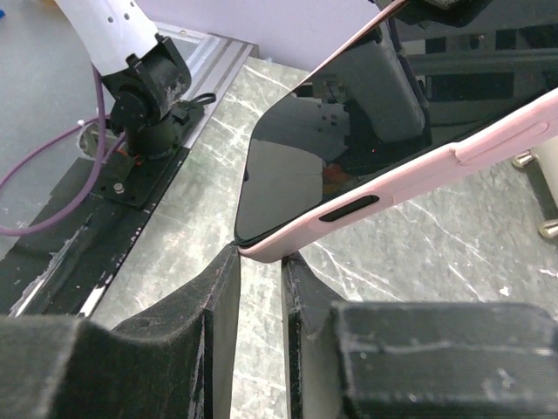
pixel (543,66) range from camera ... 8 centimetres
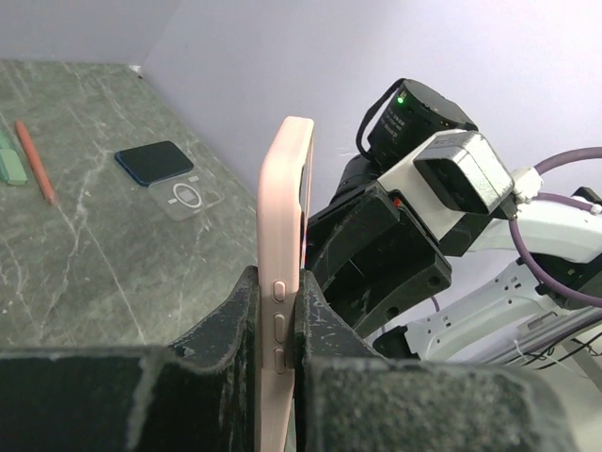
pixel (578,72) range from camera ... 68 centimetres
